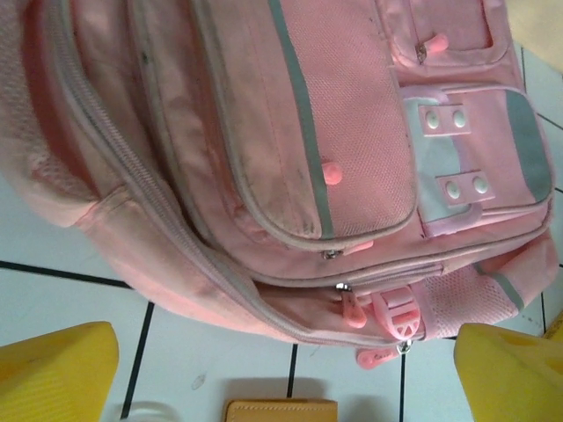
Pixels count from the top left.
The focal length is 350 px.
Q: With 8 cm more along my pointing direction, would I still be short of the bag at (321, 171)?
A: yes
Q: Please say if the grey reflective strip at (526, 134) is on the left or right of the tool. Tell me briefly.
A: My answer: right.
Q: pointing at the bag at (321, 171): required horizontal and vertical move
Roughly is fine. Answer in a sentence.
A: Shift 2 cm to the right and 0 cm up.
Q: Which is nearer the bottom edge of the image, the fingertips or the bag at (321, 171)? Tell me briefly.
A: The fingertips are closer to the bottom edge than the bag at (321, 171).
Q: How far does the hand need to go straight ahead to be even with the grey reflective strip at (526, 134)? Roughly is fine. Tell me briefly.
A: Looks like 26 cm.
